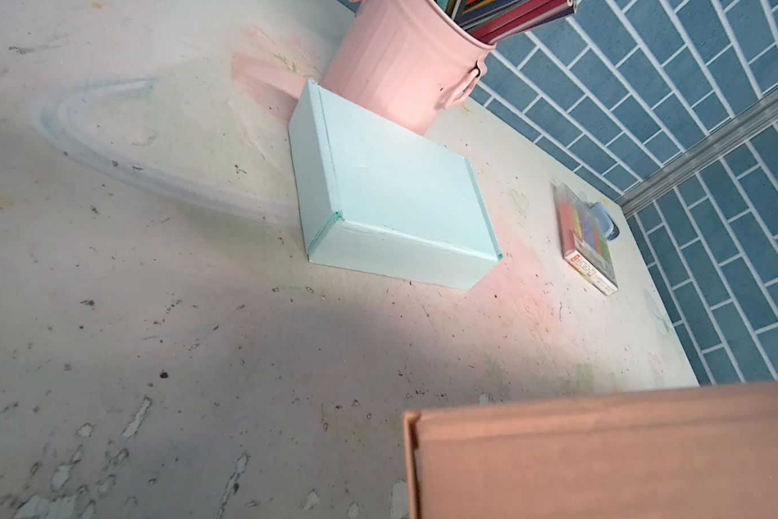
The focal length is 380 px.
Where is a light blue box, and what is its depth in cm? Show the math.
Location: (391, 203)
Endpoints: (292, 161), (495, 264)
Size in pixels = sqrt((495 - 292)^2 + (264 - 161)^2) = 228 px
True size ≈ 16.7 cm
Depth = focal length * true size / size in pixels = 380 * 16.7 / 228 = 27.8 cm
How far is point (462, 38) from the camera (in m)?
0.257
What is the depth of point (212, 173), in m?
0.230
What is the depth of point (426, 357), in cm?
27.6
